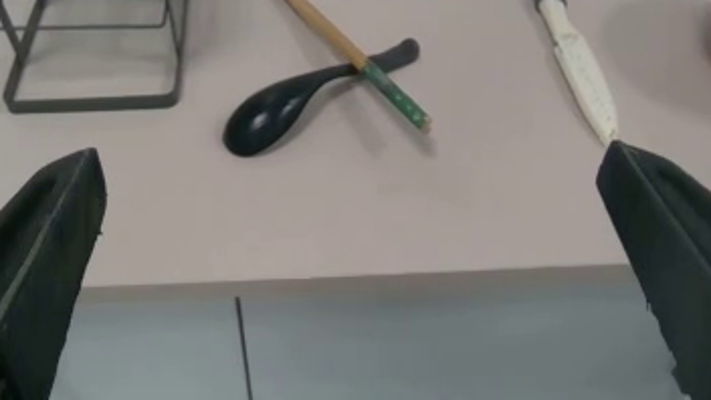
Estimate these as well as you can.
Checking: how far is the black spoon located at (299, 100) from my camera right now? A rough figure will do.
I'd say 42 cm.

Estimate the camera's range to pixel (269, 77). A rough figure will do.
I'd say 47 cm.

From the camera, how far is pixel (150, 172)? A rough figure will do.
Roughly 41 cm from the viewpoint.

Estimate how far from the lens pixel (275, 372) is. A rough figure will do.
Pixel (275, 372) sits about 49 cm away.

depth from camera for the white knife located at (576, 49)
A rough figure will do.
Around 50 cm.

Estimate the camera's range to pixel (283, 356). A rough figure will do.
It's roughly 47 cm from the lens.

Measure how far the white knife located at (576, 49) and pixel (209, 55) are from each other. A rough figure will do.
Approximately 27 cm.

